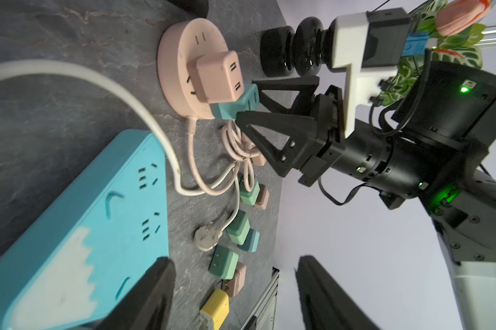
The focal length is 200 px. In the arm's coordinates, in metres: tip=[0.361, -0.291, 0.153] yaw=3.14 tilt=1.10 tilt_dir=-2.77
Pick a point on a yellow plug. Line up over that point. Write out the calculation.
Yellow plug: at (215, 310)
Where the gripper would land: (114, 221)
Gap right in the picture ≈ 0.148 m
Gap up in the picture ≈ -0.201 m
Picture right, in the arm's axes = (cos(yaw), sin(yaw)) = (cos(3.14), sin(3.14)) = (-1.000, 0.002)
Picture up, in the arm's axes = (-sin(yaw), cos(yaw)) = (-0.002, -1.000)
Move = gap right × picture right + gap up × picture up = 0.148 × (-1.000, 0.002) + (-0.201) × (-0.002, -1.000) = (-0.148, 0.201) m
Goal = tip + move = (0.361, -0.291) + (-0.148, 0.201) = (0.213, -0.090) m
Length of the move = √((-0.148)² + 0.201²) = 0.250 m
Already lined up (within 0.02 m)? 0.250 ≥ 0.02, so no
